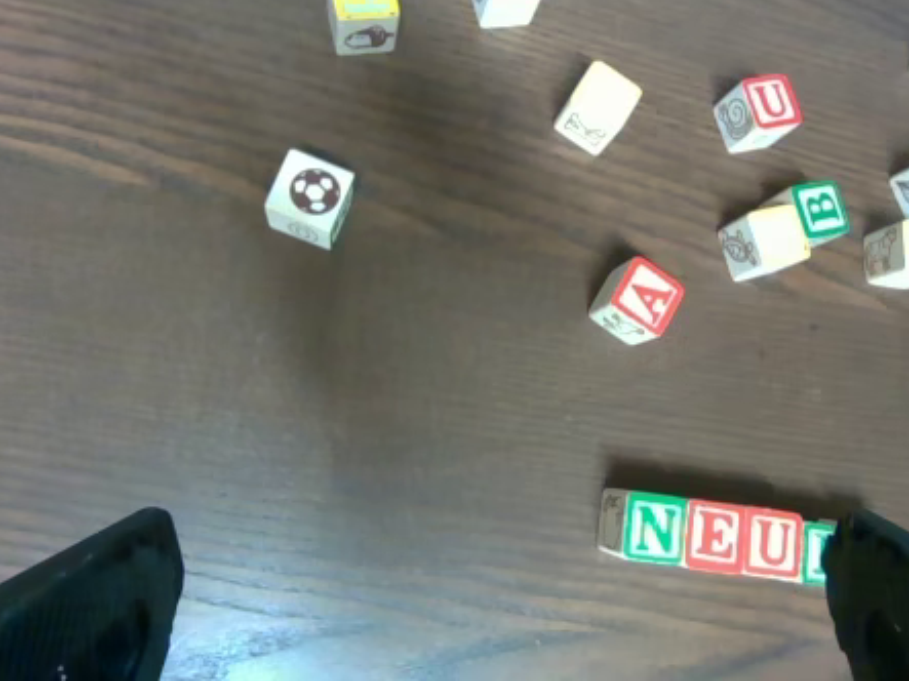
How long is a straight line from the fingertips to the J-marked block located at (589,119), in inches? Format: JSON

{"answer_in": 11.0}

